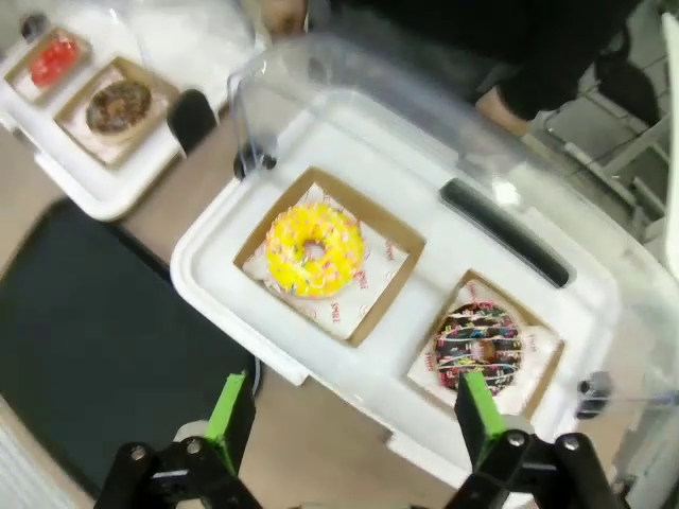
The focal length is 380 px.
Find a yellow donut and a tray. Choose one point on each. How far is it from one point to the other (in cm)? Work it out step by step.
Yellow donut: at (314, 223), depth ≈ 35.5 cm
Tray: at (111, 154), depth ≈ 38.7 cm
Gap across the image ≈ 26.4 cm
Depth gap = 38.7 - 35.5 = 3.2 cm
Straight-line distance = √(gap across the image² + depth gap²) = √(26.4² + 3.2²) = 26.6 cm
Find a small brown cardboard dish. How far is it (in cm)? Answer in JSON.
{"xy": [368, 212], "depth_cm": 38.1}
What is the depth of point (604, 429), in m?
0.357
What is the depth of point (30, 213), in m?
0.377
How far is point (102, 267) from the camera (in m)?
0.369
